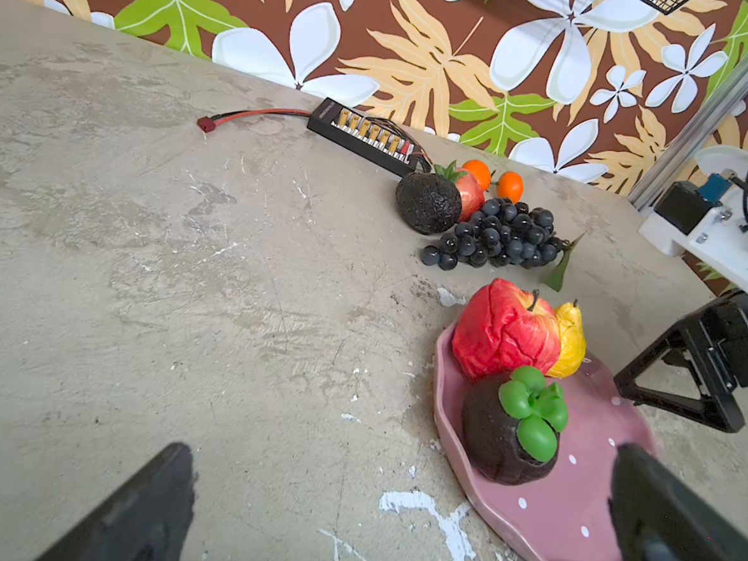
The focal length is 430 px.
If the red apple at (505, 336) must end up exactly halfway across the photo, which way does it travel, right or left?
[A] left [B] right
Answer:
[A] left
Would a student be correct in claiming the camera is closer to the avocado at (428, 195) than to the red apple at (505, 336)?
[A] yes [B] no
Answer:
[B] no
